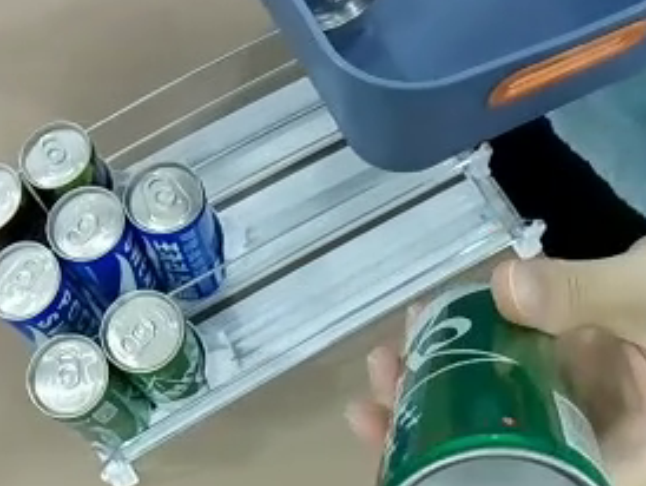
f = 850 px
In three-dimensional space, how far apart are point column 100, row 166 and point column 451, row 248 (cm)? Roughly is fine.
Looks like 28 cm.
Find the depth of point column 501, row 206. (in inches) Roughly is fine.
27 in from the camera.
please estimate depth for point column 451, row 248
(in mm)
663 mm.
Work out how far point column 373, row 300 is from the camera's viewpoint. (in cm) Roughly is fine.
About 65 cm from the camera.
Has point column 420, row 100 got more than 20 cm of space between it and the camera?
yes
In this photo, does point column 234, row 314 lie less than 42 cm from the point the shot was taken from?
no
